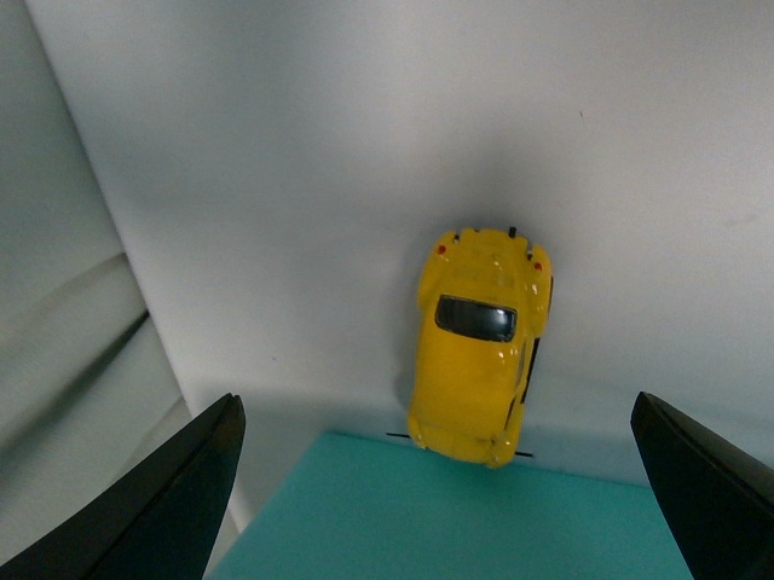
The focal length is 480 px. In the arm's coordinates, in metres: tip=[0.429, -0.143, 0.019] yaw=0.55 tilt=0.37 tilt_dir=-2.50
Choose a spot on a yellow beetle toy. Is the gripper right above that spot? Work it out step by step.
Yellow beetle toy: pixel (483, 344)
Going straight down, the gripper lands at: (487, 264)
Error right in the image ≈ 0.004 m
Error up in the image ≈ -0.022 m
Image right, in the arm's axes = (cos(yaw), sin(yaw)) = (cos(0.55), sin(0.55)) = (0.853, 0.523)
Image up, in the arm's axes = (-sin(yaw), cos(yaw)) = (-0.523, 0.853)
Move = error right · image right + error up · image up = 0.004 · (0.853, 0.523) + (-0.022) · (-0.523, 0.853) = (0.015, -0.017) m
Target = tip + move = (0.429, -0.143) + (0.015, -0.017) = (0.444, -0.160) m
Length of the move = √(0.015² + (-0.017)²) = 0.023 m
Lined up (within 0.02 m)? 0.023 ≥ 0.02, so no
